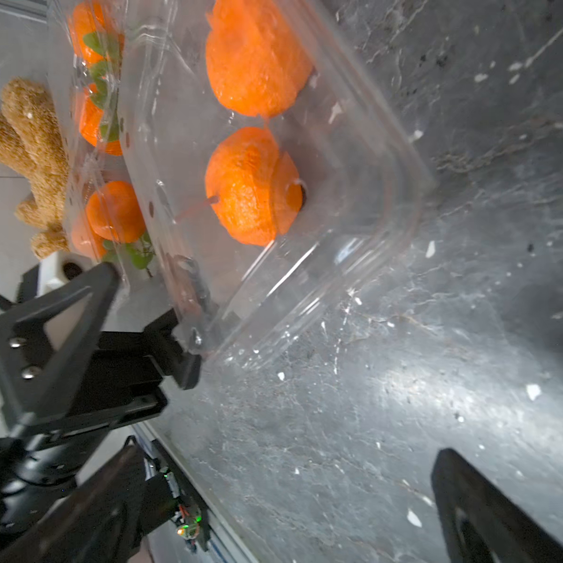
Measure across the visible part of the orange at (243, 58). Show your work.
Actual span: about 5.4 cm
Opposite edges: (206, 58), (309, 58)
Span in the image = 309 - 206 = 103 px
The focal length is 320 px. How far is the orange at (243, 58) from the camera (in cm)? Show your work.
Distance = focal length * actual span / span in the image = 320 * 5.4 / 103 = 16.8 cm
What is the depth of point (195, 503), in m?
0.429
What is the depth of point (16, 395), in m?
0.163
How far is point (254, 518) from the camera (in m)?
0.315
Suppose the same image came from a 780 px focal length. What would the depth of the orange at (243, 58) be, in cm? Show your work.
Distance = focal length * actual span / span in the image = 780 * 5.4 / 103 = 40.9 cm
